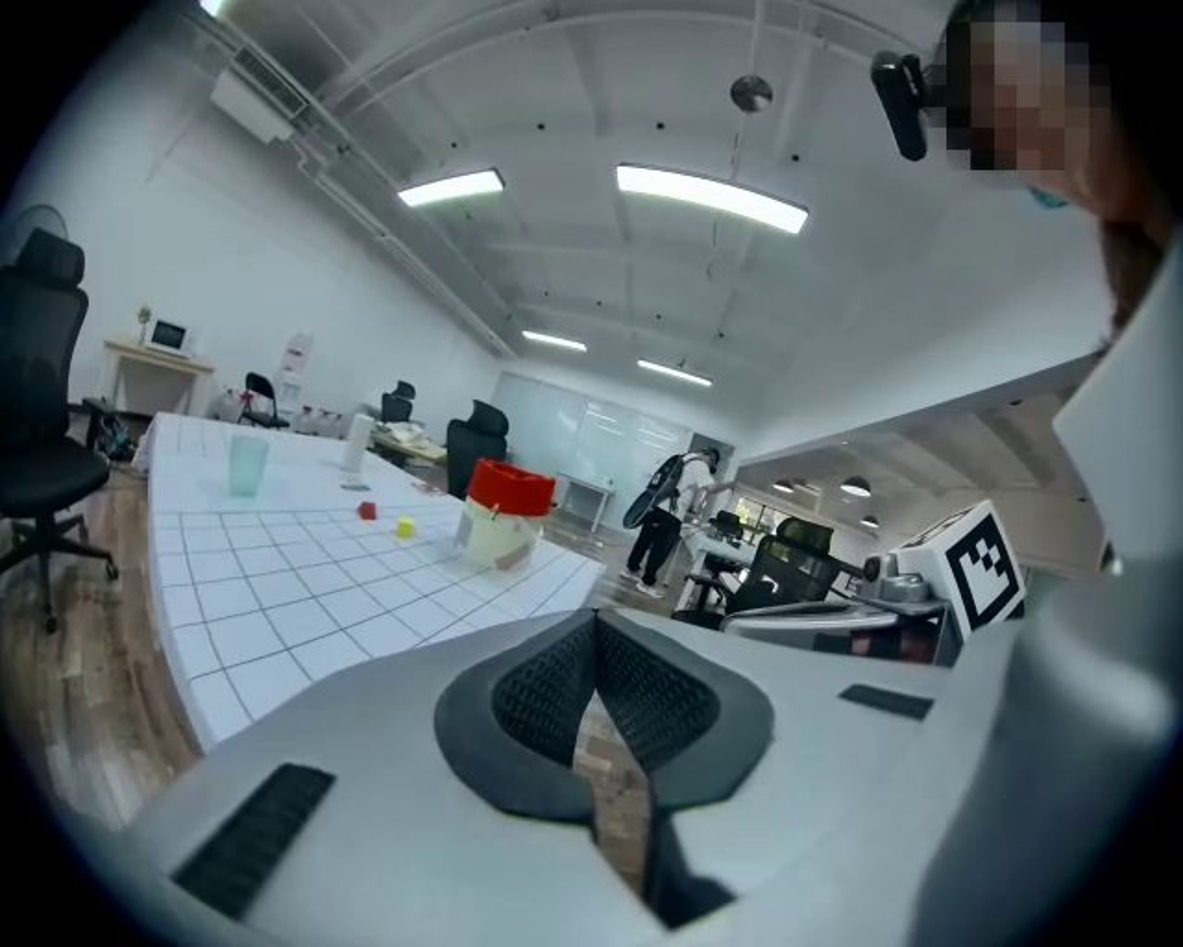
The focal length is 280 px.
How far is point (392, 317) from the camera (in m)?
3.29
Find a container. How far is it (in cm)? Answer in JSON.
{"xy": [507, 504], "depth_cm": 52.5}
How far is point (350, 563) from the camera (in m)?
0.34
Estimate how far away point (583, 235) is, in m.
3.05
